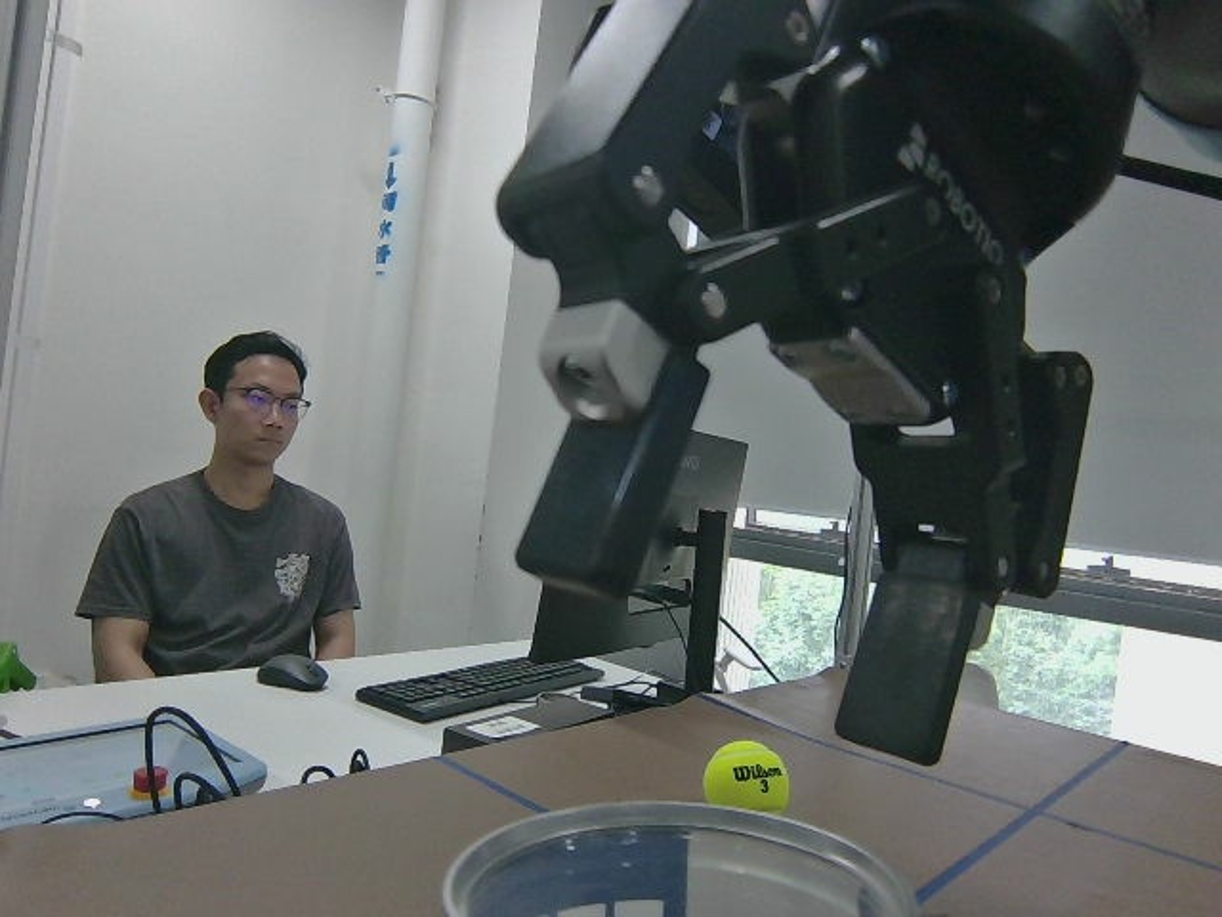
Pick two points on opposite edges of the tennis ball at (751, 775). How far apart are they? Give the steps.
Actual span: about 6.6 cm
Endpoints: (704, 768), (787, 781)
Apparent span = sqrt((787 - 704)^2 + (781 - 768)^2) = 84 px
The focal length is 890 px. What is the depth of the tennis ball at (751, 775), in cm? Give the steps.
Distance from the camera = focal length * actual span / apparent span = 890 * 6.6 / 84 = 69.9 cm
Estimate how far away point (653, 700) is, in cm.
127.3
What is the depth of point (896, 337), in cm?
16.7
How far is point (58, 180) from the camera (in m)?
2.116
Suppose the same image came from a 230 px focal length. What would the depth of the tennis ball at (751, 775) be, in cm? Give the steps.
Distance from the camera = focal length * actual span / apparent span = 230 * 6.6 / 84 = 18.1 cm
